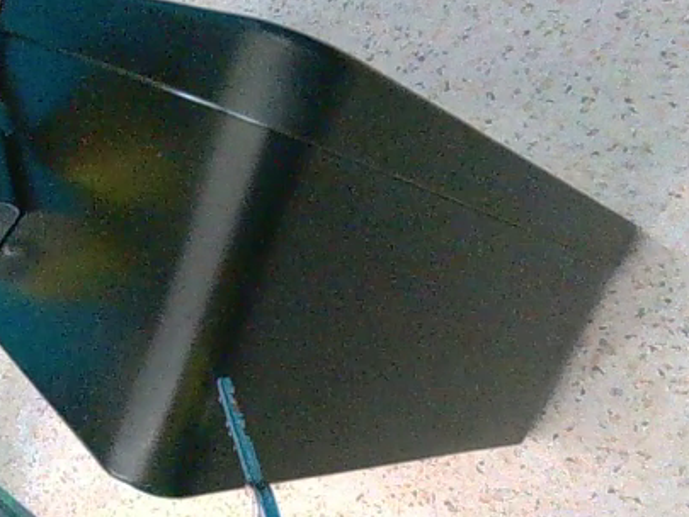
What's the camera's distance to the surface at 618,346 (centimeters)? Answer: around 23.7 centimeters
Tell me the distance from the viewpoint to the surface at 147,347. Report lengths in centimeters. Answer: around 11.6 centimeters
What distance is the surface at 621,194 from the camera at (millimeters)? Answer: around 246 millimeters
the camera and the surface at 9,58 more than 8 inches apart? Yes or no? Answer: no
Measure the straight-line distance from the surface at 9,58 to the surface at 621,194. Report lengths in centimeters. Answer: around 20.0 centimeters
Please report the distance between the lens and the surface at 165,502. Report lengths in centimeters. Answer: around 36.2 centimeters
